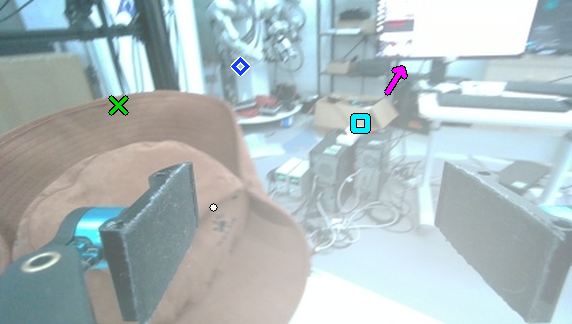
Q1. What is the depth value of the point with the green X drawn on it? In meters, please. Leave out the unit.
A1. 0.37

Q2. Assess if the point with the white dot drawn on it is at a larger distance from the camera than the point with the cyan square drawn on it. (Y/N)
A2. N

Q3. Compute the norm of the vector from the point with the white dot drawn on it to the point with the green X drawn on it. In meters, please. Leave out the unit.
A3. 0.21

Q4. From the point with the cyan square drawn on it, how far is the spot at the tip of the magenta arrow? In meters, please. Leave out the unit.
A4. 0.91

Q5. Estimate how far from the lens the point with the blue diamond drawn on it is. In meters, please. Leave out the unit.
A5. 3.02

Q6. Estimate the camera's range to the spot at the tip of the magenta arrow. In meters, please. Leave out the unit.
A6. 2.93

